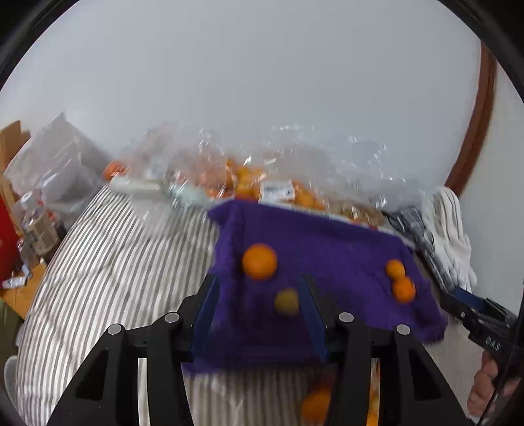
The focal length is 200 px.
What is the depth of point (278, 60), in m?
0.278
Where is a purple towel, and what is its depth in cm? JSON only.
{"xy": [327, 249], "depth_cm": 29.7}
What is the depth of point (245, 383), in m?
0.139
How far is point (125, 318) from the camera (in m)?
0.151
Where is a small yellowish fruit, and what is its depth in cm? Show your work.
Position in the image: (287, 300)
Endpoints: (286, 288), (286, 315)
Apparent size = 315 - 288 = 27 px
Physical size ≈ 2.7 cm
Depth = focal length * physical size / apparent size = 200 * 2.7 / 27 = 20.0 cm
